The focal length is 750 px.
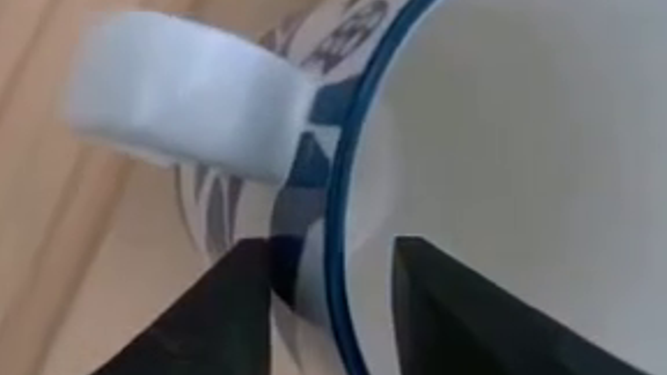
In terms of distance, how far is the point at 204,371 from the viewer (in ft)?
0.220

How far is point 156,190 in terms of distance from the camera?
13.29 inches

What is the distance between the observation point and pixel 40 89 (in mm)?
308

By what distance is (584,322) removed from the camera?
0.142m

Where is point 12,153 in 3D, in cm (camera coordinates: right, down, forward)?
(-13.5, -1.4, 30.6)

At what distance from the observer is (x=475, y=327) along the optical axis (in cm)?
7.9

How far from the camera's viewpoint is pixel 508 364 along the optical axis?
0.071 meters

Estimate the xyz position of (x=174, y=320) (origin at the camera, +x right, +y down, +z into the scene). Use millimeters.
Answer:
(-16, 14, 78)

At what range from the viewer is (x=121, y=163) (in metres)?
0.328

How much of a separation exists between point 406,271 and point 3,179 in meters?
0.254

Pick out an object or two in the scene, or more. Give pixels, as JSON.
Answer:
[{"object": "handle", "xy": [181, 96]}]

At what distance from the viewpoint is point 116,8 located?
31.9cm
